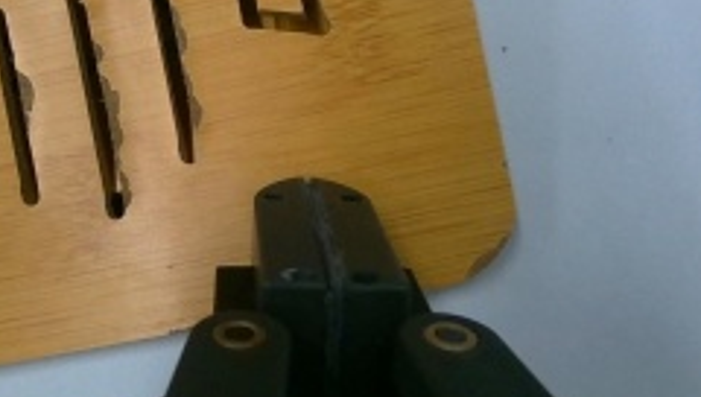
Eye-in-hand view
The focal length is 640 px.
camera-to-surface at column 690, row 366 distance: 0.12 m
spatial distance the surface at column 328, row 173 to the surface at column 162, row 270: 0.03 m
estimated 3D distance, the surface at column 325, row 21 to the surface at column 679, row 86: 0.07 m
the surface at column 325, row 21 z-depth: 0.12 m
